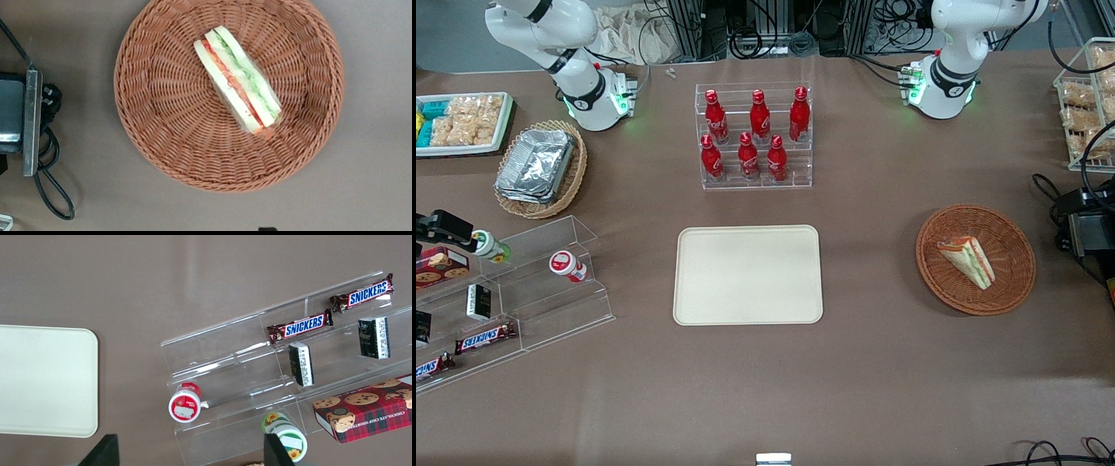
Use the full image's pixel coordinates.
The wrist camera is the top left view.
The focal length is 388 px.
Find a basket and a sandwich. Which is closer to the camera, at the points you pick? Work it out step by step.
Basket: at (159, 110), depth ≈ 56.0 cm
Sandwich: at (236, 81), depth ≈ 44.2 cm
Depths: 44.2 < 56.0
Closer: sandwich
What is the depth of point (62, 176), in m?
0.626
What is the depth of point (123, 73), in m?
0.503
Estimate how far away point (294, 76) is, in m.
0.526
